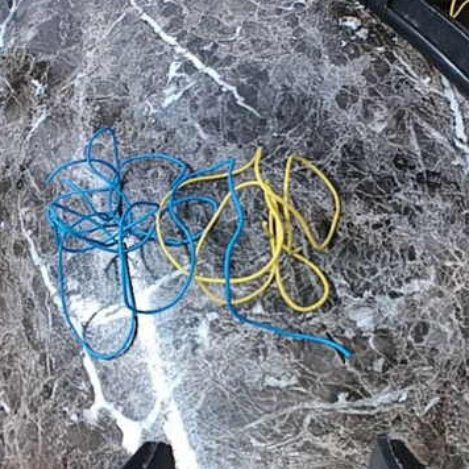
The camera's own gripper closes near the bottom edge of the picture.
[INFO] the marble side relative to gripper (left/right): Left
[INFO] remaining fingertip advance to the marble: 0.299 m
